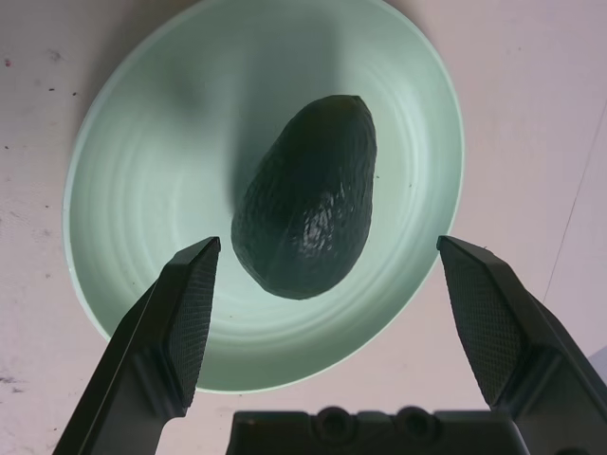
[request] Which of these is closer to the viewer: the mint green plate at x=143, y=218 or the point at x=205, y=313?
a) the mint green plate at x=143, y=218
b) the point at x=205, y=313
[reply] b
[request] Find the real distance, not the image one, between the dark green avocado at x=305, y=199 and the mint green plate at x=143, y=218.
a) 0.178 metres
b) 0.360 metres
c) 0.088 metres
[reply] c
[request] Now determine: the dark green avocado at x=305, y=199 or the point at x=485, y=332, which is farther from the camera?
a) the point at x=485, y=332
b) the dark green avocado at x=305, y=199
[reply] b
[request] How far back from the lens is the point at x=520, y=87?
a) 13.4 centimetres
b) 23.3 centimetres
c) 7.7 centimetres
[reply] b
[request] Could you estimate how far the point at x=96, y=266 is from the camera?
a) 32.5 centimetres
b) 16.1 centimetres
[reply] b
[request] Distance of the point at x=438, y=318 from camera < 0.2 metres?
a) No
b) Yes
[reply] a
